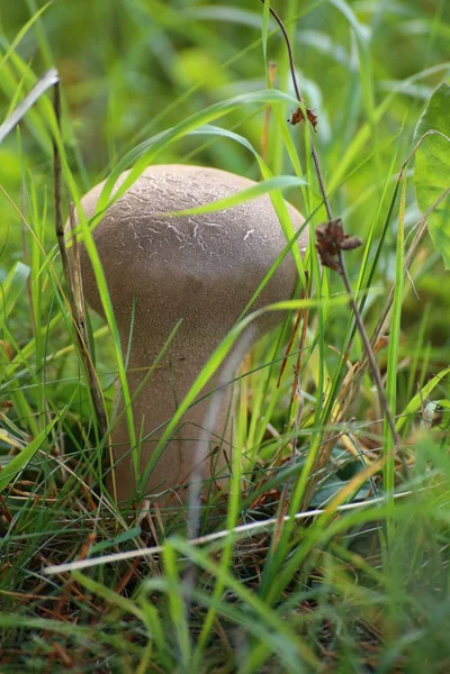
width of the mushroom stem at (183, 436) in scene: 4.1 cm
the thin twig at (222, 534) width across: 0.2 cm
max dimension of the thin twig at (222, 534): 11.5 cm
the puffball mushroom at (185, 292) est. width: 6.4 cm
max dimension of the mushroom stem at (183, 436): 5.8 cm
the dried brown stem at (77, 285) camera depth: 33.7 cm
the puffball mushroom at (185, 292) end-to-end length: 10.9 cm
